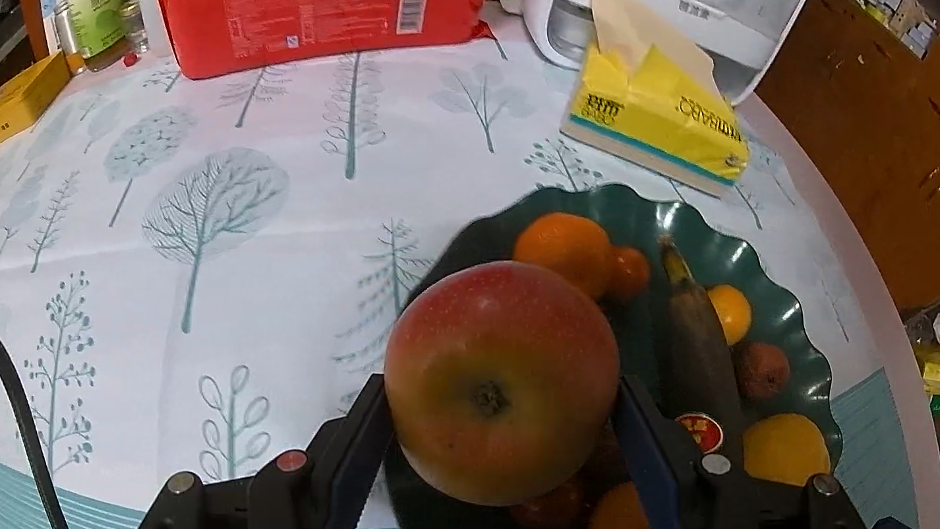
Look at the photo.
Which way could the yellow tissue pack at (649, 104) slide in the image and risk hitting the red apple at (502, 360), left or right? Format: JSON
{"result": "left"}
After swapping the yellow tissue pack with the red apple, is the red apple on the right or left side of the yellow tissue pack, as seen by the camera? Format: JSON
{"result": "right"}
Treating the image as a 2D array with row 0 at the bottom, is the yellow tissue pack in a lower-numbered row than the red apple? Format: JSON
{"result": "no"}
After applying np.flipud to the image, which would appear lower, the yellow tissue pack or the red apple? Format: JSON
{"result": "the yellow tissue pack"}
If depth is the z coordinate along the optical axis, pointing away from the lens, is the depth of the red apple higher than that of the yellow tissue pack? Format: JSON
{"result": "no"}
